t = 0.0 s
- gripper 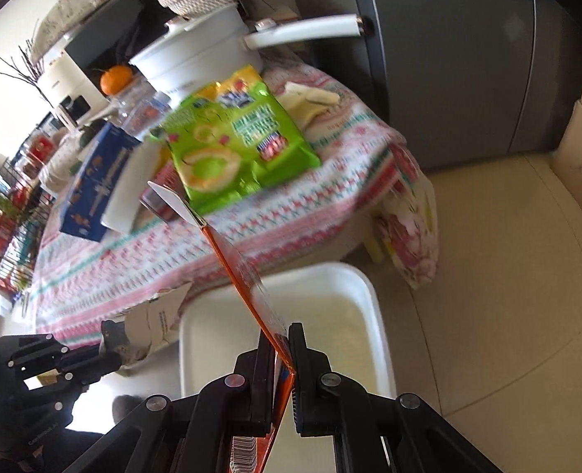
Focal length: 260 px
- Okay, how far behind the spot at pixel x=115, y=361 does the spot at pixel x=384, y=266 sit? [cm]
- 35.5 centimetres.
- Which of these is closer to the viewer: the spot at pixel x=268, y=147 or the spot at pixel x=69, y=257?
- The spot at pixel x=268, y=147.
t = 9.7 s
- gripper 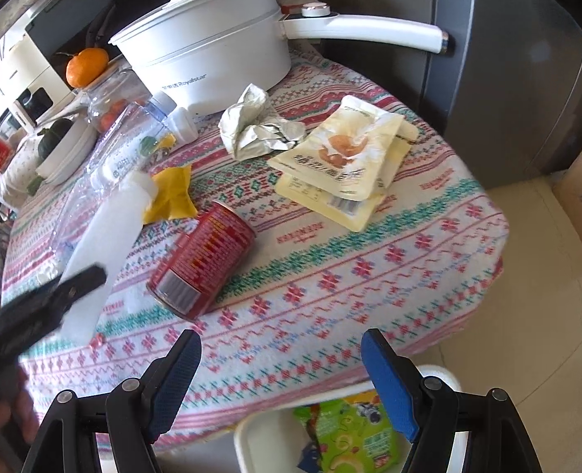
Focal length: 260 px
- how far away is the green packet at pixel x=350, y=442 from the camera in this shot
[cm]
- 27.7 centimetres.
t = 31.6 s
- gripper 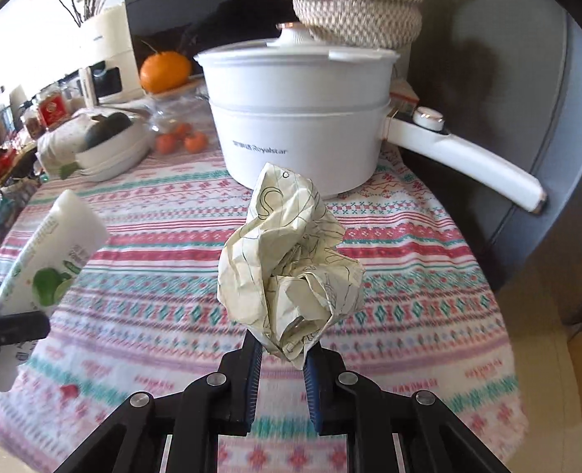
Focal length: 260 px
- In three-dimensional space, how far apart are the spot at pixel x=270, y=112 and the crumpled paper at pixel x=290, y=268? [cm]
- 17.2 centimetres.
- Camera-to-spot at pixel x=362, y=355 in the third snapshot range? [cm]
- 17.8 centimetres.
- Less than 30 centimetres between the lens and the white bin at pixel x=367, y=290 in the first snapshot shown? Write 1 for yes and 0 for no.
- 1
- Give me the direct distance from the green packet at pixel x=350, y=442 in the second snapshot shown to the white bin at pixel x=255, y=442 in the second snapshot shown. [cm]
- 17.5 centimetres.
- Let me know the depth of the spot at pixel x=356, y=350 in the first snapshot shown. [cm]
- 28.9 centimetres.
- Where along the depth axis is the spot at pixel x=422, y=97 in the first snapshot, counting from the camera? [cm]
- 37.7 centimetres.
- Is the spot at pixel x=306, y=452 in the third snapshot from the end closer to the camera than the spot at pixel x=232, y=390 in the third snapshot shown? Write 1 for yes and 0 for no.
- 0
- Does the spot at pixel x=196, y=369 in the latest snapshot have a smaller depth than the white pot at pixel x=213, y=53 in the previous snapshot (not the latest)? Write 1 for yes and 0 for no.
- 1
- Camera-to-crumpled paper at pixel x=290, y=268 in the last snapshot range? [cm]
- 10.1 centimetres.
